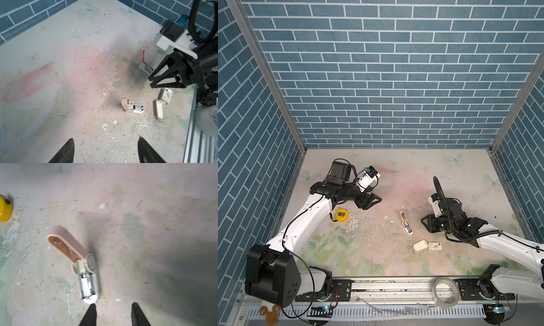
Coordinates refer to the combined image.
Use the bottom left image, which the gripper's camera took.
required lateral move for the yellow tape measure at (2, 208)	Left
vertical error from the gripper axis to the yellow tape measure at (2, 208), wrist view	1.0 inches up
